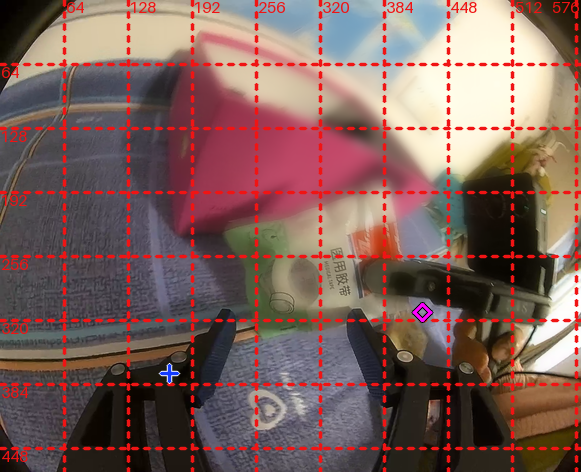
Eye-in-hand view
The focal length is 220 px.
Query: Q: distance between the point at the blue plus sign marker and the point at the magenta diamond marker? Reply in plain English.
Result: Somewhere around 30.2 cm.
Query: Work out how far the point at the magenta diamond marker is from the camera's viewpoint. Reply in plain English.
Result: The camera is 26.3 cm from the point at the magenta diamond marker.
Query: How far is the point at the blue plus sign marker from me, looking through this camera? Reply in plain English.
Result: 6.3 cm or so.
